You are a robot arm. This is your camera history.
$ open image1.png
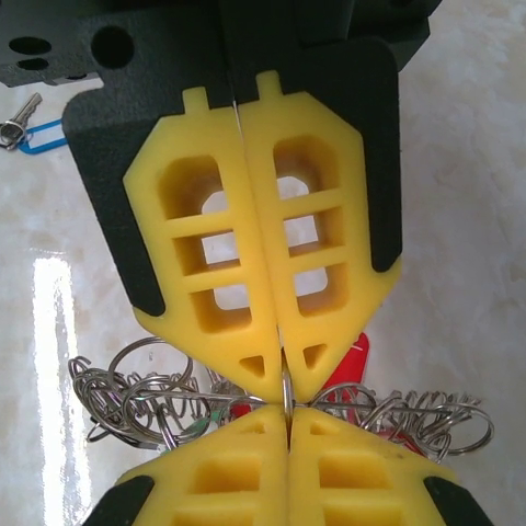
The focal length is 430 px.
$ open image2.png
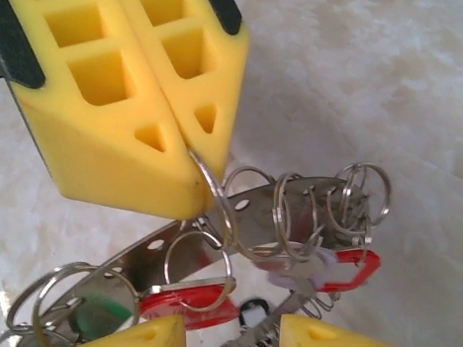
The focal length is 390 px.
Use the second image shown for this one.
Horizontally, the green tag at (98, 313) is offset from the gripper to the left.
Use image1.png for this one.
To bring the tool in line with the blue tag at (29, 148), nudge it left.
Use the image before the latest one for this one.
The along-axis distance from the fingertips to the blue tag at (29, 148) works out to 24 cm.
